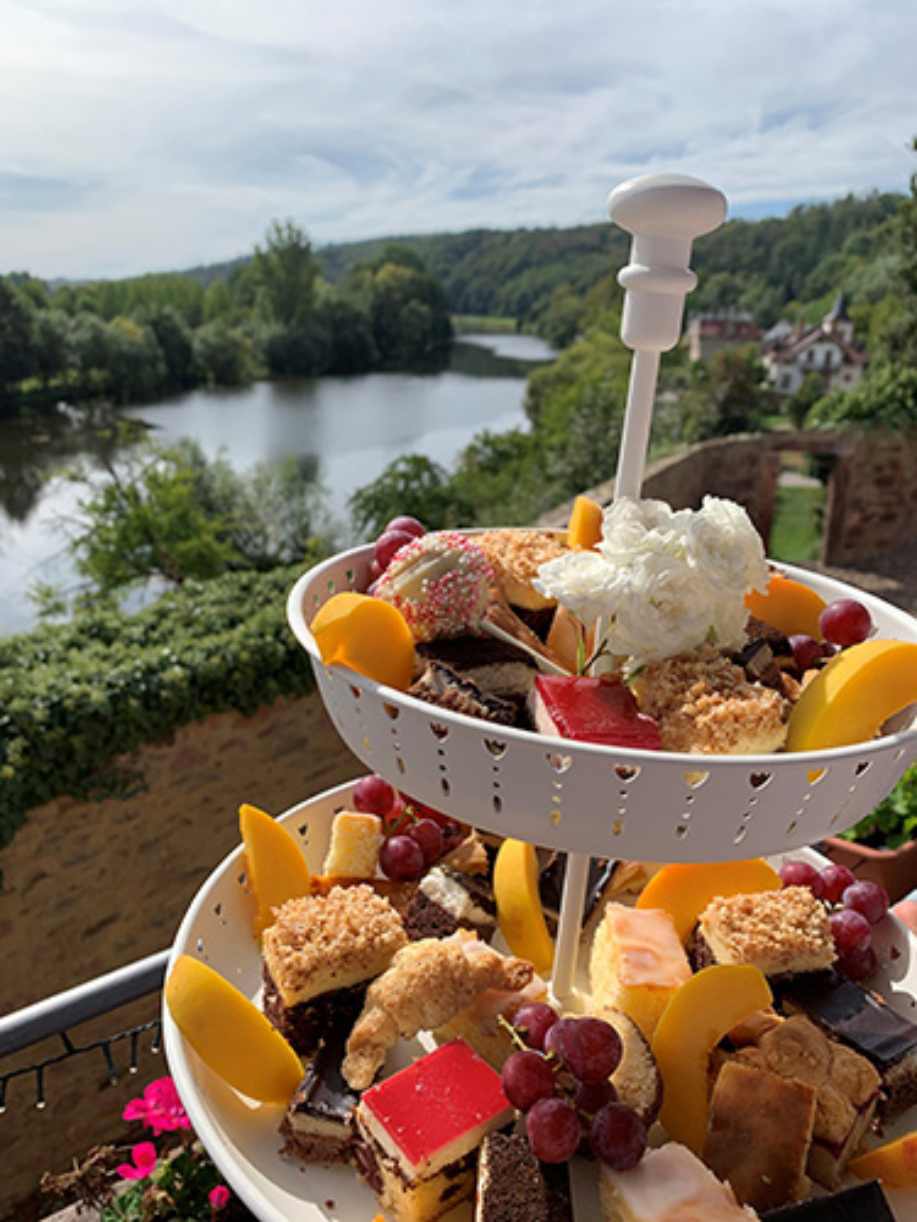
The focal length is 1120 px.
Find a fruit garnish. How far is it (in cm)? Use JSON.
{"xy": [700, 1039], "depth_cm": 36.4}
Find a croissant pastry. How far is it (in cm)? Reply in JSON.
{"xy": [424, 995], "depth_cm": 37.1}
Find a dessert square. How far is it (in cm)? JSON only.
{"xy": [326, 959], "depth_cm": 38.2}
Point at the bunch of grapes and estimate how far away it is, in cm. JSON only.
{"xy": [570, 1088], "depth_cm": 35.4}
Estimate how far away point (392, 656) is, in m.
0.35
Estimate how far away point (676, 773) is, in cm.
29.5
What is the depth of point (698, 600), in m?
0.33
